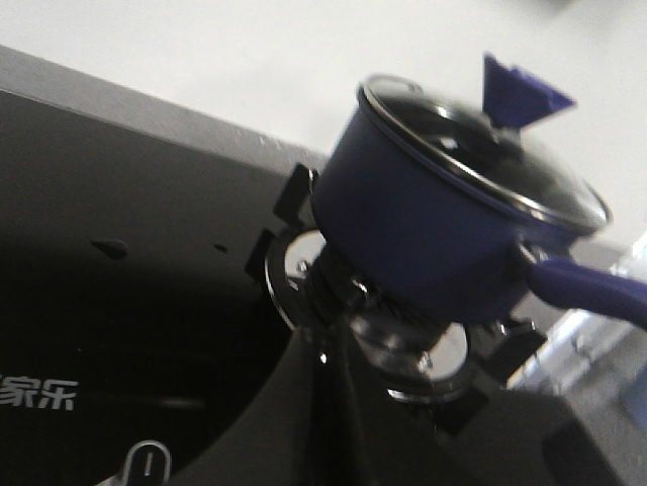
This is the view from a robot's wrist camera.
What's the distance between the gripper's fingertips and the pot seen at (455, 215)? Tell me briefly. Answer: Estimated at 15.3 centimetres.
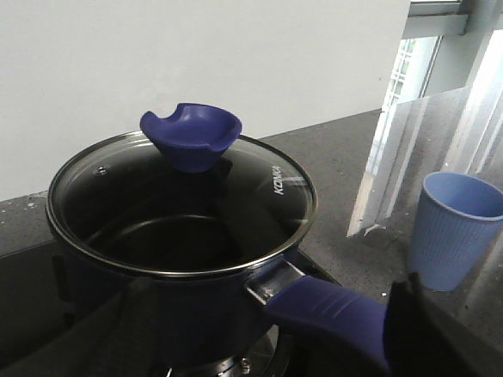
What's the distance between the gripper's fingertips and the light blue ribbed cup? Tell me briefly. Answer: Estimated at 32.2 centimetres.
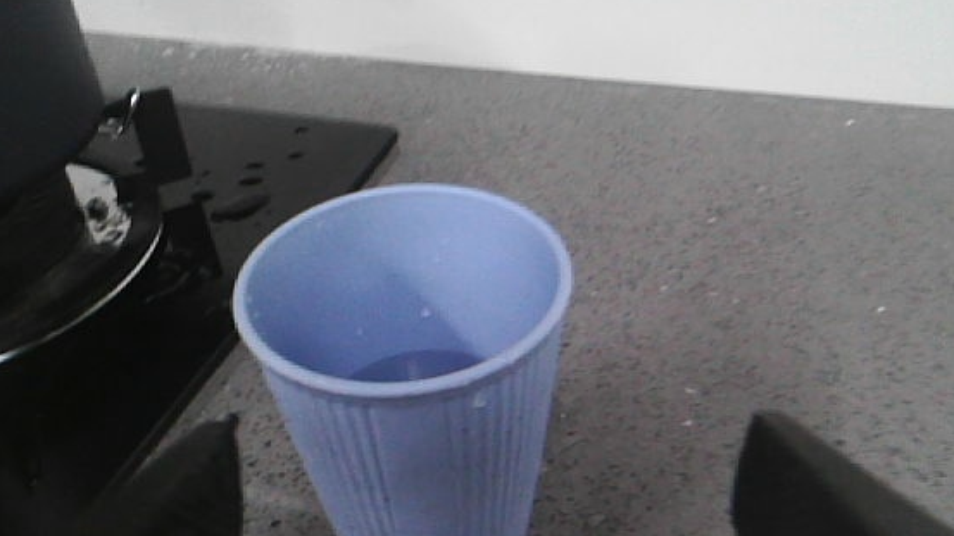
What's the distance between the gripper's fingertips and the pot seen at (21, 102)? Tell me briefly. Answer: Estimated at 27.6 centimetres.
